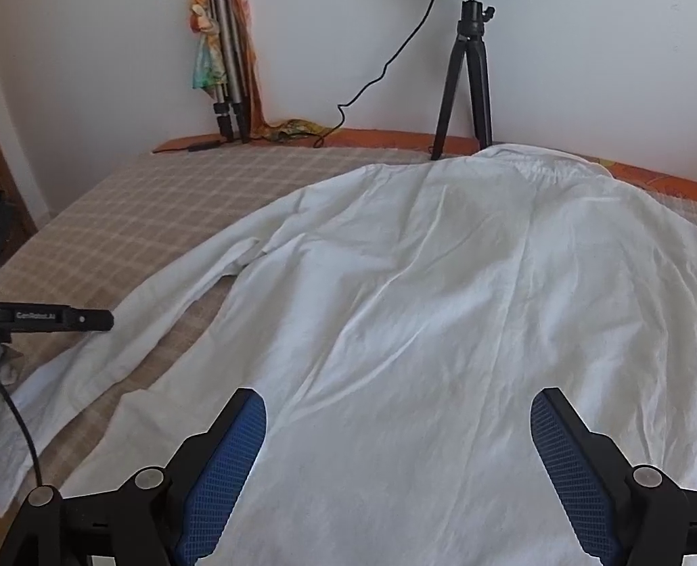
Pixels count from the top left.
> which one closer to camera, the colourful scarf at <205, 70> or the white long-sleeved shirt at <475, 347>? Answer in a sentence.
Checking the colourful scarf at <205, 70> against the white long-sleeved shirt at <475, 347>, the one with less depth is the white long-sleeved shirt.
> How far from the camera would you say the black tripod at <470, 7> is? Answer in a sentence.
The black tripod at <470, 7> sits 39 centimetres from the camera.
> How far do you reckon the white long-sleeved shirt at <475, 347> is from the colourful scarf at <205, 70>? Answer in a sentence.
The estimated distance from the colourful scarf at <205, 70> to the white long-sleeved shirt at <475, 347> is 62 centimetres.
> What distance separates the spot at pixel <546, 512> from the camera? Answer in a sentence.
The range from the camera to the spot at pixel <546, 512> is 17 centimetres.
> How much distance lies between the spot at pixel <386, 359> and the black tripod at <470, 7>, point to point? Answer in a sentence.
From the spot at pixel <386, 359> to the black tripod at <470, 7> it is 40 centimetres.
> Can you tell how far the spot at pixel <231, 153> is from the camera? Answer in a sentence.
The camera is separated from the spot at pixel <231, 153> by 65 centimetres.
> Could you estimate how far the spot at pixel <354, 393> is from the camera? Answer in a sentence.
In this image, the depth of the spot at pixel <354, 393> is roughly 26 centimetres.
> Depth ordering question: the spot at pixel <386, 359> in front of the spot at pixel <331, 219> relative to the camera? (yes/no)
yes
